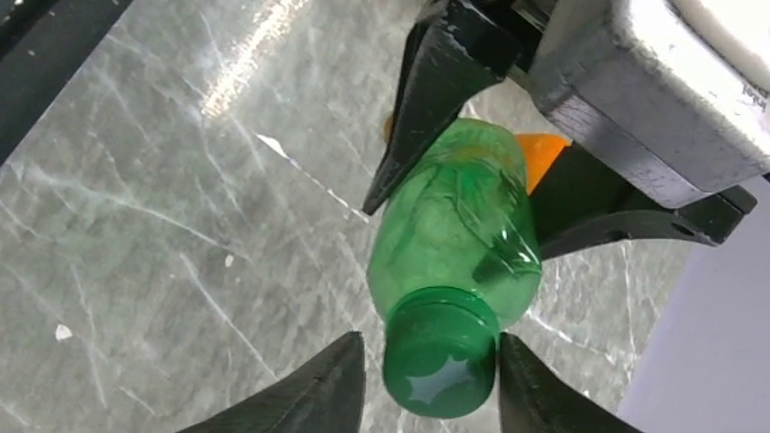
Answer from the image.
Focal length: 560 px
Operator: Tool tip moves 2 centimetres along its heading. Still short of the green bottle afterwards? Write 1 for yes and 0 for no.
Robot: 1
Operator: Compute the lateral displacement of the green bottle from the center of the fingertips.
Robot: 0.7 centimetres to the right to line up with the green bottle.
